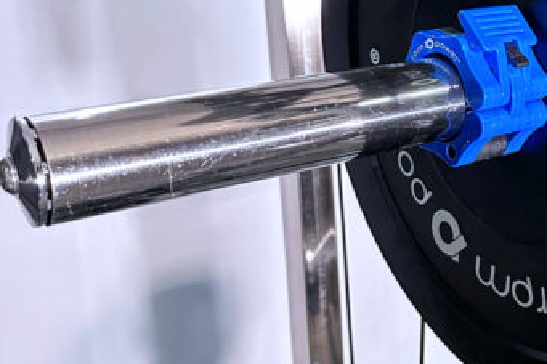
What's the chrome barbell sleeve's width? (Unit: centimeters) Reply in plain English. My estimate is 4.6 cm.
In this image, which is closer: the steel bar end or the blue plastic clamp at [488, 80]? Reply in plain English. It's the steel bar end.
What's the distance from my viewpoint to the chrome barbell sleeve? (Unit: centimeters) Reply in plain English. The camera is 68.1 cm from the chrome barbell sleeve.
